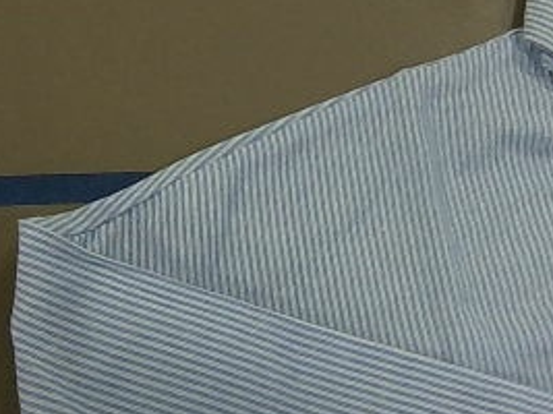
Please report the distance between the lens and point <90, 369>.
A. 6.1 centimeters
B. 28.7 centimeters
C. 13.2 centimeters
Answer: B
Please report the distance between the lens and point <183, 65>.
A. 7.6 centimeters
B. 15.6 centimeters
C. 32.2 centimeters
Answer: C
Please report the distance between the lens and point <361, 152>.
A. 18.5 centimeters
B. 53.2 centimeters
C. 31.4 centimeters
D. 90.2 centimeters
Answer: C
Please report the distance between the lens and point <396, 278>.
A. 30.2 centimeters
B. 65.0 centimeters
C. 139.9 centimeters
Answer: A
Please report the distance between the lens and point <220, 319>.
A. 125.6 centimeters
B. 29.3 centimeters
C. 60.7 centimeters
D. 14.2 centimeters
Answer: B
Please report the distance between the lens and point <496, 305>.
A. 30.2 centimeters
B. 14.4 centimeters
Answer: A
